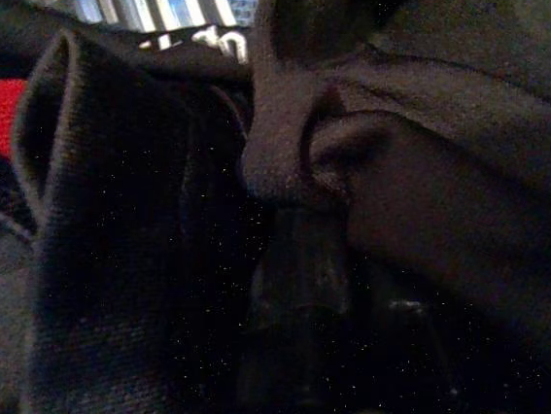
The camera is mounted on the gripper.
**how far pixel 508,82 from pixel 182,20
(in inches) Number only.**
16.7

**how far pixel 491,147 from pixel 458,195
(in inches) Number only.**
0.4

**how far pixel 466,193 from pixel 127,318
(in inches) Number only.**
2.1

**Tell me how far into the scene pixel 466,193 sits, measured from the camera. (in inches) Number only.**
2.4

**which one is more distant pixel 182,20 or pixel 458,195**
pixel 182,20

